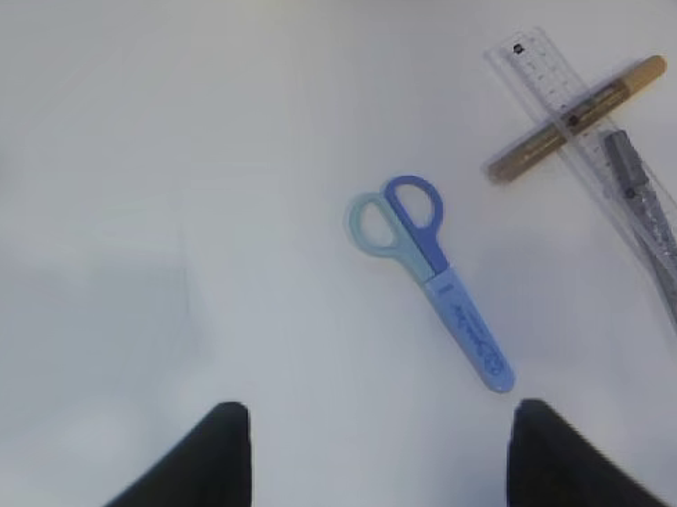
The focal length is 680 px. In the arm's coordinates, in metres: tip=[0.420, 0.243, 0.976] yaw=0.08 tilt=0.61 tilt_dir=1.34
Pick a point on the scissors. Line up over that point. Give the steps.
Scissors: pixel (416, 248)
Where the gripper would land: (283, 424)
Gap right in the picture ≈ 0.064 m
Gap up in the picture ≈ 0.088 m
Picture right, in the arm's axes = (cos(yaw), sin(yaw)) = (cos(0.08), sin(0.08)) = (0.997, 0.080)
Picture up, in the arm's axes = (-sin(yaw), cos(yaw)) = (-0.080, 0.997)
Move = gap right * picture right + gap up * picture up = 0.064 * (0.997, 0.080) + 0.088 * (-0.080, 0.997) = (0.057, 0.093) m
Target = tip + move = (0.420, 0.243) + (0.057, 0.093) = (0.477, 0.336) m
Length of the move = sqrt(0.057^2 + 0.093^2) = 0.109 m
Lined up before moving (within 0.02 m)? 0.109 >= 0.02, so no
